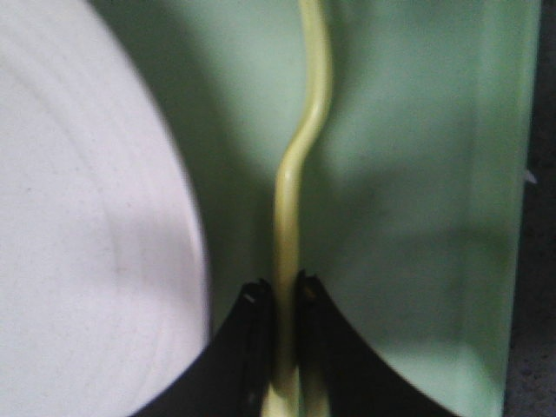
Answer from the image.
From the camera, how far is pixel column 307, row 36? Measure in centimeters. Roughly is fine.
About 11 centimeters from the camera.
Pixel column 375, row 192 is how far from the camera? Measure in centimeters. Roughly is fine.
I'd estimate 12 centimeters.
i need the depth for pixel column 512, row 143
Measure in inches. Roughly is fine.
Roughly 4 inches.
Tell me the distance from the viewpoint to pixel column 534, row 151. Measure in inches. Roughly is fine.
Roughly 4 inches from the viewpoint.
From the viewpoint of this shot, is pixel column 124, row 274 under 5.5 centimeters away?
nope
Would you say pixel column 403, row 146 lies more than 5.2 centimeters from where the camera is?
yep
